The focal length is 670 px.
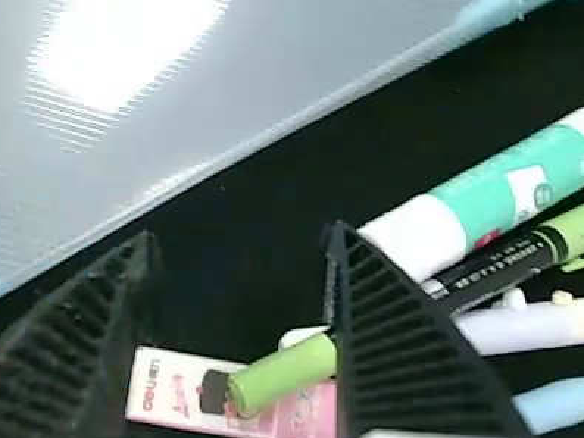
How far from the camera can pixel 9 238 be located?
167 mm

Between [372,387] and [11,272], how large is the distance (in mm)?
108

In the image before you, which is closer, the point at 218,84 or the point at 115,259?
the point at 115,259

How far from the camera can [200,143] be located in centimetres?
18.4

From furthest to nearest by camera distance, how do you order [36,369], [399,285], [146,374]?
1. [146,374]
2. [399,285]
3. [36,369]

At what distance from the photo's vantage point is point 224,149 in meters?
0.185

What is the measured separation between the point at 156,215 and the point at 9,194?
0.039 metres

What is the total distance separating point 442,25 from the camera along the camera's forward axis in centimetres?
20.6

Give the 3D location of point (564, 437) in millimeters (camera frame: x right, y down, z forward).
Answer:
(74, 60, 200)

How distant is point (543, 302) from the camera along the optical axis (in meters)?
0.203

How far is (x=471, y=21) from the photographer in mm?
205

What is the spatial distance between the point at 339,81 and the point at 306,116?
0.61 inches

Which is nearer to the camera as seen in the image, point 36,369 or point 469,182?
point 36,369

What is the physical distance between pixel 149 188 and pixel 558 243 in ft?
0.373

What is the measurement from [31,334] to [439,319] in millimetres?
63

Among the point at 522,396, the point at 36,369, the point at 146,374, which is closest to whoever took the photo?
the point at 36,369

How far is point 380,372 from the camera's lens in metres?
0.098

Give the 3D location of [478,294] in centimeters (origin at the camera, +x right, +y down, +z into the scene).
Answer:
(4.9, 2.0, 18.6)

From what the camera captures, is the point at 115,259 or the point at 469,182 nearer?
the point at 115,259

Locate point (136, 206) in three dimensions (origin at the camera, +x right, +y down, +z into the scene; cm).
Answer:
(-4.2, -0.3, 17.7)

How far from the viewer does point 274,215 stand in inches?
7.34

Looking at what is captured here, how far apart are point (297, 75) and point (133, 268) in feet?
0.316

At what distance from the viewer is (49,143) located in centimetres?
17.3
